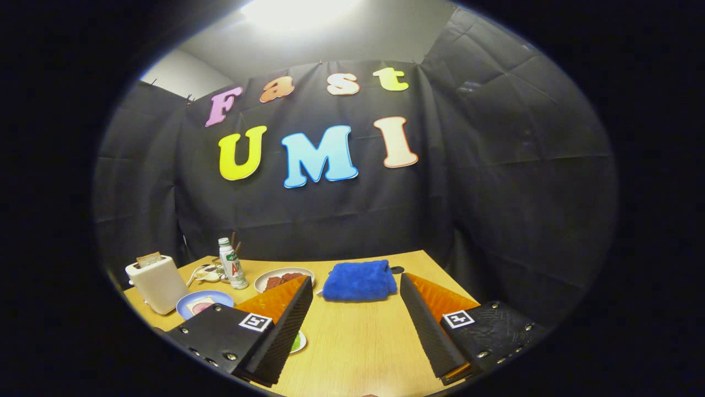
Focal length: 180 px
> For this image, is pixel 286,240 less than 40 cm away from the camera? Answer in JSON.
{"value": false}
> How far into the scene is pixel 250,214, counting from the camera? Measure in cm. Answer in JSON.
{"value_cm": 63.3}
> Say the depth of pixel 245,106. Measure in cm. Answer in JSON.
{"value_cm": 62.2}
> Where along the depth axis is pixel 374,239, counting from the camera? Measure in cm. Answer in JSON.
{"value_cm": 64.2}
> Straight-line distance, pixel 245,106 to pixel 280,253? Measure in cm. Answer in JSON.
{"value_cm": 82.5}
